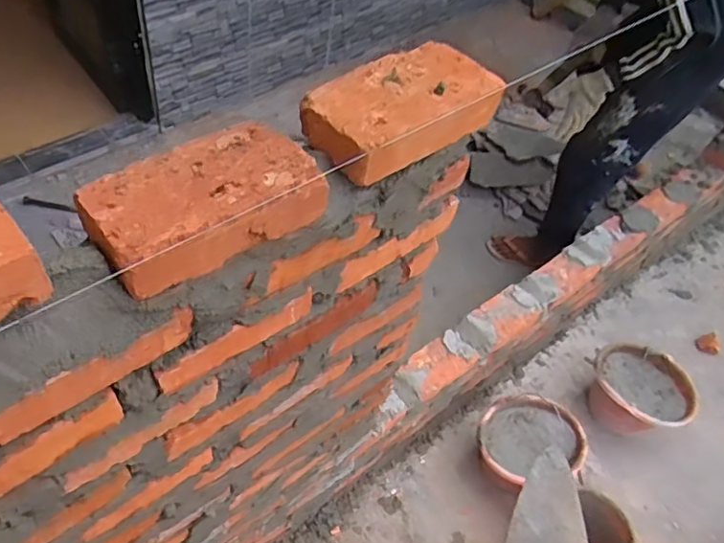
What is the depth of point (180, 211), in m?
0.48
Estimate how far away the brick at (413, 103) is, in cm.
58.9
